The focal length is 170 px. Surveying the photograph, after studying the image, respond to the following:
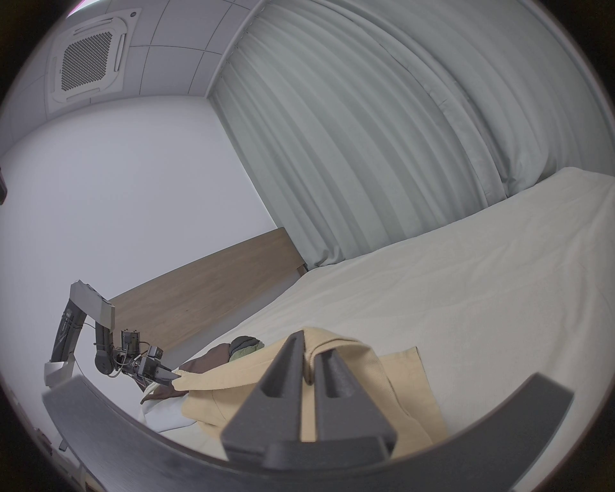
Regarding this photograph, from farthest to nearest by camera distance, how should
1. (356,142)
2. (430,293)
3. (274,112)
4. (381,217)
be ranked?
1. (274,112)
2. (381,217)
3. (356,142)
4. (430,293)

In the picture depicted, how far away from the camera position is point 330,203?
3.888ft

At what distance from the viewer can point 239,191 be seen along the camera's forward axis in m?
1.401

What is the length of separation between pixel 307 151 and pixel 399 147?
0.645 m

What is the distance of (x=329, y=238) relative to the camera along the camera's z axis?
129.7 cm

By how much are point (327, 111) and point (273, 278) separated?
1243mm

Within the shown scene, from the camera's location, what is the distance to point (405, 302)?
1.285ft

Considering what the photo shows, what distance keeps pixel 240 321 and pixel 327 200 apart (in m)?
1.032

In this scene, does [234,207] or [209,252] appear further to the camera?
[234,207]

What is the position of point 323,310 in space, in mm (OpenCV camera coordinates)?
(64, 242, 613)

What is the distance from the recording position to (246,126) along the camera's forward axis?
131.0 centimetres

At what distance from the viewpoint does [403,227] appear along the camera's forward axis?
0.908 meters

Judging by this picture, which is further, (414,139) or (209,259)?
(209,259)

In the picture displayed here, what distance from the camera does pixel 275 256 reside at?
135.8cm

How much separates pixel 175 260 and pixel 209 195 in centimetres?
58.6

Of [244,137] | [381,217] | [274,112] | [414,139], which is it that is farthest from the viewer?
[244,137]

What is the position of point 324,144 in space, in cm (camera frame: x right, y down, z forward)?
(11.9, -69.3, 101.2)

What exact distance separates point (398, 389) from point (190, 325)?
1.041 m

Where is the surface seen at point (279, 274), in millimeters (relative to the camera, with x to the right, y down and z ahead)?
(-218, 220, 1309)

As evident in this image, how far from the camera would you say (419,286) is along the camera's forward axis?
41.8cm

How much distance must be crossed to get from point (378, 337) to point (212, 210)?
1.339m

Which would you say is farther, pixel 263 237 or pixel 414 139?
pixel 263 237

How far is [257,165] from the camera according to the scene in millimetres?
1383
